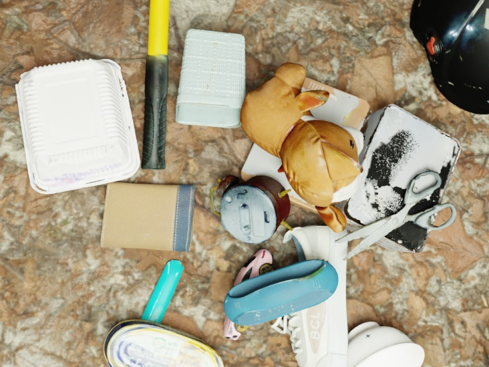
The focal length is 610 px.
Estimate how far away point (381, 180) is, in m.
0.800
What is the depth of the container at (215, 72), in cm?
83.3
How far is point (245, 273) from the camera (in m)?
0.780
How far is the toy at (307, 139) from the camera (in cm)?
75.0
